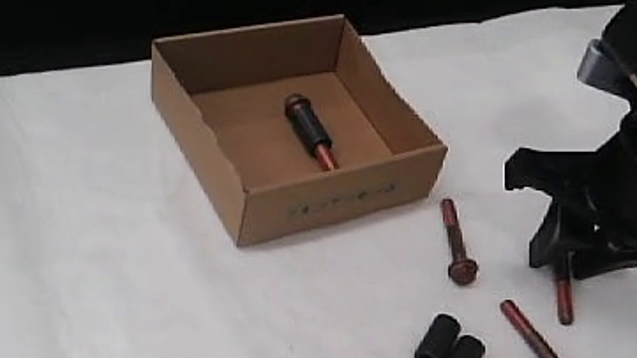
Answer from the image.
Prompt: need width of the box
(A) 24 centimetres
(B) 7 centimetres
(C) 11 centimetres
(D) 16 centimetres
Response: (D)

